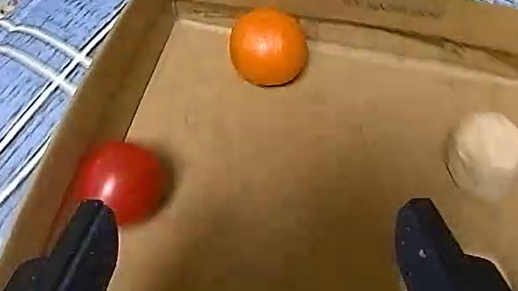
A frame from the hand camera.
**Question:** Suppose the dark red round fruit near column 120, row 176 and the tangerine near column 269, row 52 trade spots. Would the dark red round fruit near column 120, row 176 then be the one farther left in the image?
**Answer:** no

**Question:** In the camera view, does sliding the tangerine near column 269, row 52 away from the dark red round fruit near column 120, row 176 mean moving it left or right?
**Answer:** right

